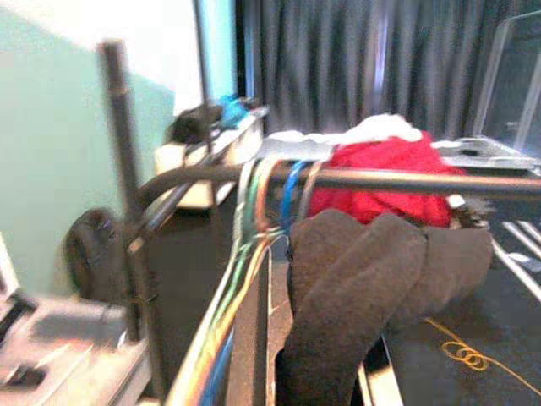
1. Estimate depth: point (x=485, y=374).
42.0 inches.
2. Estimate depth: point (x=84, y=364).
30.9 inches.
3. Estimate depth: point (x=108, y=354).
31.8 inches.
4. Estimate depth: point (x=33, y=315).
35.8 inches.
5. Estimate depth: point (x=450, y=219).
48.8 inches.
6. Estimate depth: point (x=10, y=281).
40.6 inches.
